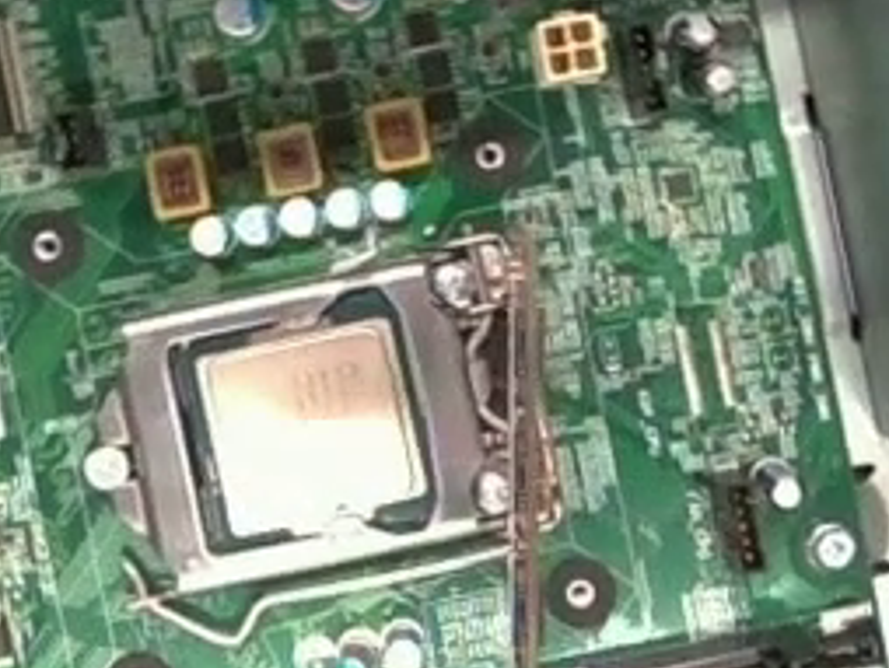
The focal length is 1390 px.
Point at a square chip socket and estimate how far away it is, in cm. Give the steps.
Location: (313, 424)
Edges: (288, 287), (356, 562)
Size in the image = √((356 - 288)² + (562 - 287)²) = 283 px
Physical size ≈ 4.6 cm
Depth = focal length · physical size / size in the image = 1390 · 4.6 / 283 = 22.6 cm
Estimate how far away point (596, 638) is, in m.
0.234
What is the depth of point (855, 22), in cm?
21.8
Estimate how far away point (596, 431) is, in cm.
23.4
